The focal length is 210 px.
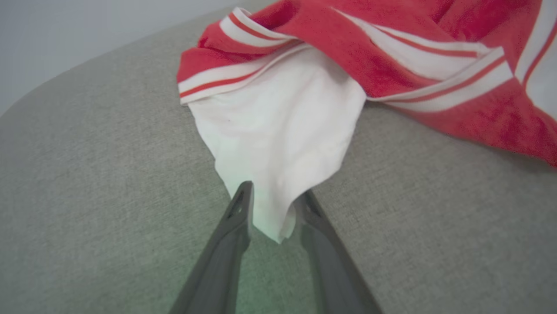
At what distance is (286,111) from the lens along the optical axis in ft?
0.429

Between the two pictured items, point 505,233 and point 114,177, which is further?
point 114,177

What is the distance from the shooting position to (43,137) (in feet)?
0.621

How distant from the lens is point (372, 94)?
126 mm

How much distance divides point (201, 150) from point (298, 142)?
0.073 meters

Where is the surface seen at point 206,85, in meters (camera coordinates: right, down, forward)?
(-0.052, -0.047, 0.156)

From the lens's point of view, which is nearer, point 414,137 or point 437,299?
point 437,299

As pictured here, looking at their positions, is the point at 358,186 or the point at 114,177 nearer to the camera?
the point at 358,186

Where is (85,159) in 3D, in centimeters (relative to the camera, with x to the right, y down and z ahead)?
(-15.3, 0.8, 16.5)

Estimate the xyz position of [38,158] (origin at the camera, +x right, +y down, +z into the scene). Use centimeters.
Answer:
(-20.9, 0.8, 17.8)

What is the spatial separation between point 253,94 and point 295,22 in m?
0.052

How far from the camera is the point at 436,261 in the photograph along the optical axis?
0.107m

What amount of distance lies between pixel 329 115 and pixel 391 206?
0.062 metres

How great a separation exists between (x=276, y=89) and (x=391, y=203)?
0.099 m

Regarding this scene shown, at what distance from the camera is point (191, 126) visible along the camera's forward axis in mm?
161

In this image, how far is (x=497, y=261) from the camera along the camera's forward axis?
0.341ft

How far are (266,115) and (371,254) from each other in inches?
3.93

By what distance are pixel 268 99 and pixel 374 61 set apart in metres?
0.067

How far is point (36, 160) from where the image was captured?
0.177 m

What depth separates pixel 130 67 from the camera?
207 millimetres

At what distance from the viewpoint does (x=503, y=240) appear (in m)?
0.107
